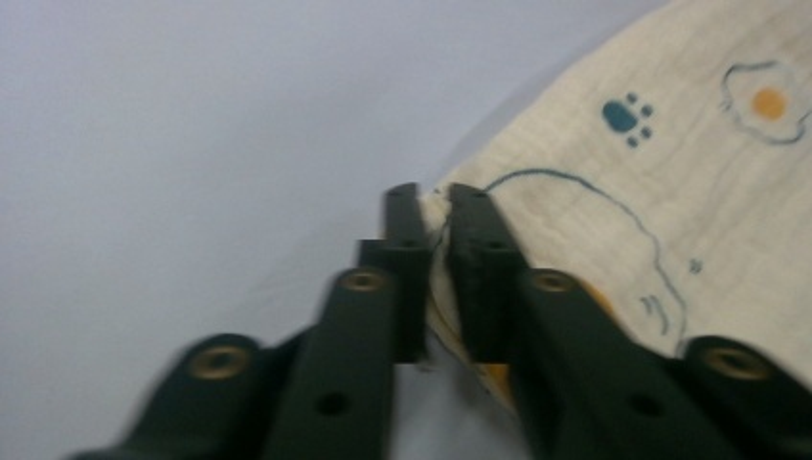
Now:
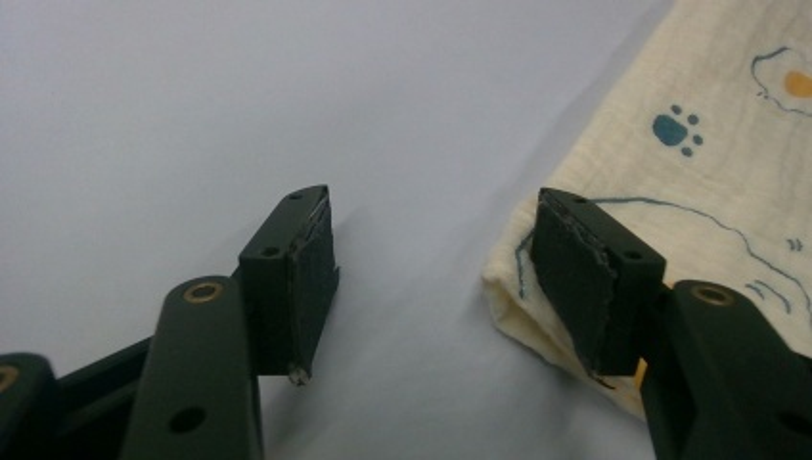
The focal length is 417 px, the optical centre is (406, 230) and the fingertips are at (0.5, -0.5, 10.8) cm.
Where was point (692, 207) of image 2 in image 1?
[622, 202]
